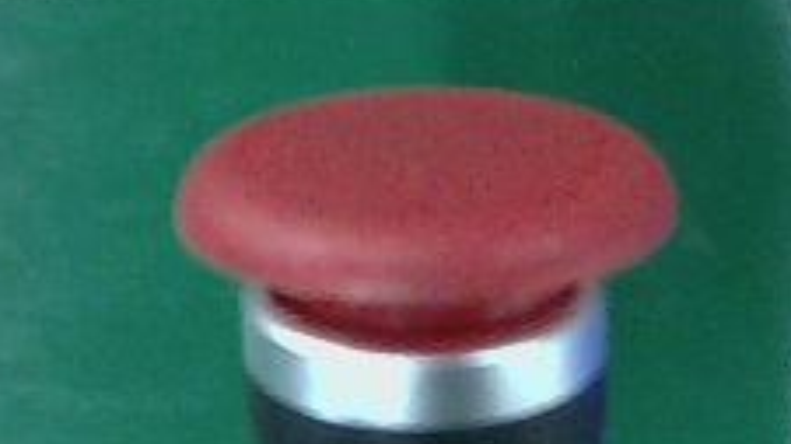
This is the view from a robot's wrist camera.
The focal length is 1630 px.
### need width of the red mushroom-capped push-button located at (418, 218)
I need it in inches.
Around 1.6 inches, I'd say.

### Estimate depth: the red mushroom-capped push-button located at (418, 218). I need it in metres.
Depth: 0.130 metres.

